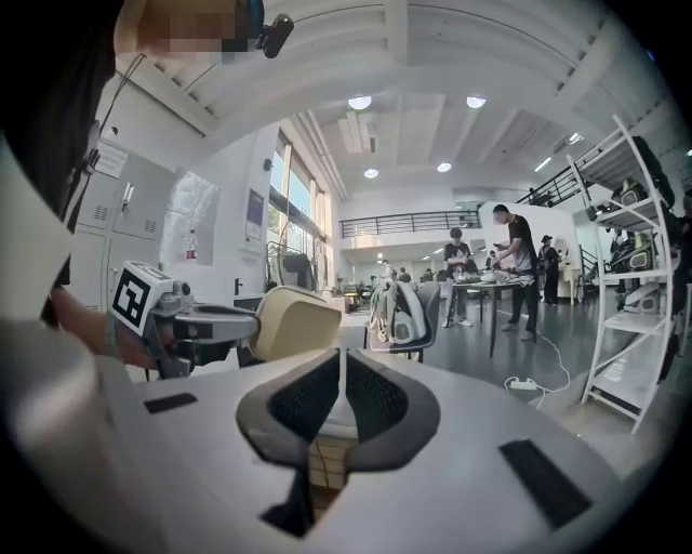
closer to viewer the container at (294,321) vs the point at (388,226) = container at (294,321)
depth of the point at (451,254) (m) = 2.37
farther-by the point at (341,236) vs the point at (292,250) (m) = 3.23
the point at (227,179) distance from lens (m) = 1.45
3D distance between the container at (294,321) and the point at (388,226) (m) = 5.88
